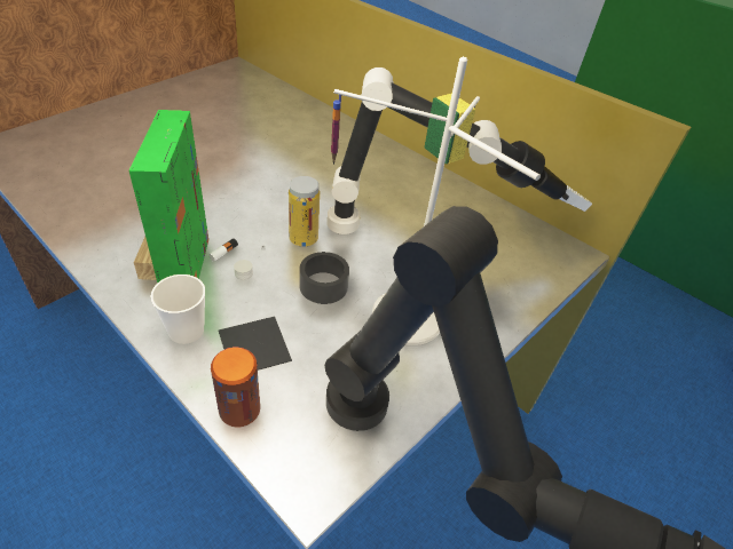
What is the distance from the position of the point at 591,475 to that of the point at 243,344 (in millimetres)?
1079

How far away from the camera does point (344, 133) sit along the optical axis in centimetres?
148.4

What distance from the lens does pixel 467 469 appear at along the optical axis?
4.863 feet

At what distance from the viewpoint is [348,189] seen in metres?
1.098

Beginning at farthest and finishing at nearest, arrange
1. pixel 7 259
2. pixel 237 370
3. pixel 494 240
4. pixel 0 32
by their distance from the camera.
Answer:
pixel 7 259 → pixel 0 32 → pixel 237 370 → pixel 494 240

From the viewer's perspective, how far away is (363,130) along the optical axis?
3.332 feet

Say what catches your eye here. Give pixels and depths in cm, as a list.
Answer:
- jar (304, 211): 106.5 cm
- cup (180, 299): 94.0 cm
- tile (258, 341): 94.5 cm

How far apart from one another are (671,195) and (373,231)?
1.266 metres

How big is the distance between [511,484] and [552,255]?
683 millimetres

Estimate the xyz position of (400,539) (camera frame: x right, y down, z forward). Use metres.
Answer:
(0.080, 0.644, 1.333)

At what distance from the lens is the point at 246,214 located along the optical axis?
3.932ft

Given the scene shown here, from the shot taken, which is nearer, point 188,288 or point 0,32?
point 188,288

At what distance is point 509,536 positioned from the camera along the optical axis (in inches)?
24.60

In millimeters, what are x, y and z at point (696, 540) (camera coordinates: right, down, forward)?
(338, 274, 588)

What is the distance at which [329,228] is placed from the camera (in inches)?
46.52

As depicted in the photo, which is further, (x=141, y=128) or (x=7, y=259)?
(x=7, y=259)

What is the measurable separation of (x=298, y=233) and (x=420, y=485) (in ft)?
2.519

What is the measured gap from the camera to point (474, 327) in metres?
0.569
